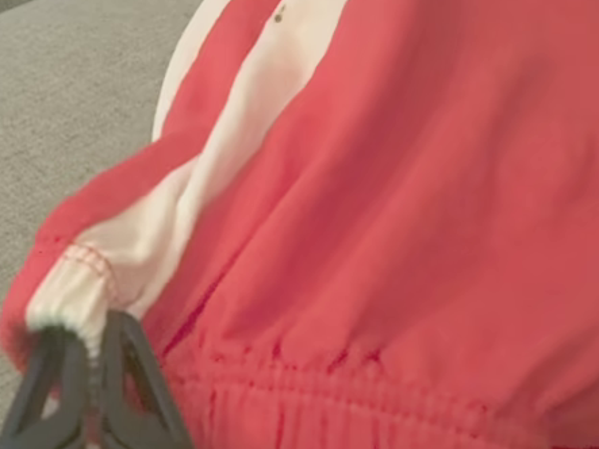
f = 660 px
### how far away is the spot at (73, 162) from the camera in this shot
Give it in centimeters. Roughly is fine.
around 19cm

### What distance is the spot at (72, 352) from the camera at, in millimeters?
around 88mm

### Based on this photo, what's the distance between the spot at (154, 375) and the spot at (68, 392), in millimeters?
around 12mm

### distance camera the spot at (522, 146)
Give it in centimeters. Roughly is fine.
around 16cm

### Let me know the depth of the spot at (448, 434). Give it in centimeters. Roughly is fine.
around 10cm

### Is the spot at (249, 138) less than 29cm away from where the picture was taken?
yes

